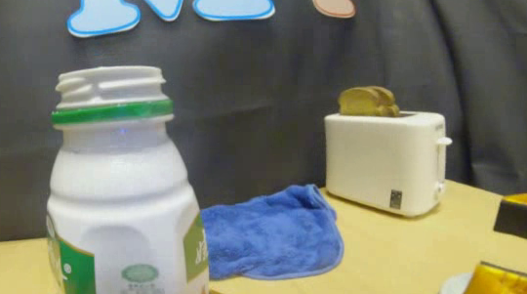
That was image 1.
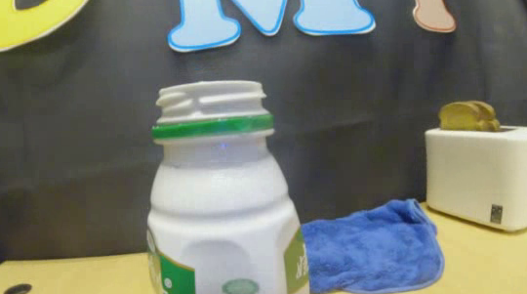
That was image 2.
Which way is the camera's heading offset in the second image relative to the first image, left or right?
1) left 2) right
1
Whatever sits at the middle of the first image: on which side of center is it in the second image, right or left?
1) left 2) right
2
